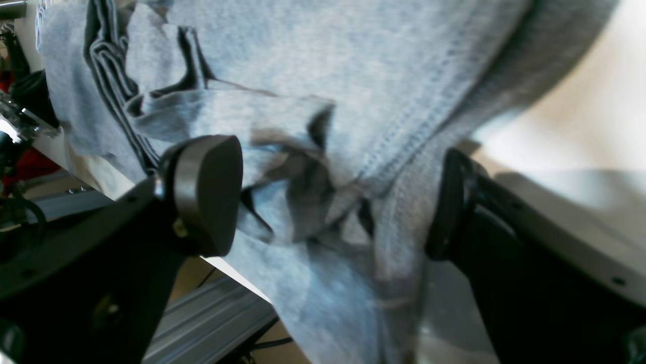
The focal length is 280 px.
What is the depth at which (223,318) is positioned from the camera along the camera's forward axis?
1.079 feet

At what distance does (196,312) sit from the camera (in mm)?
321

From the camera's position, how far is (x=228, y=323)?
32.9 cm
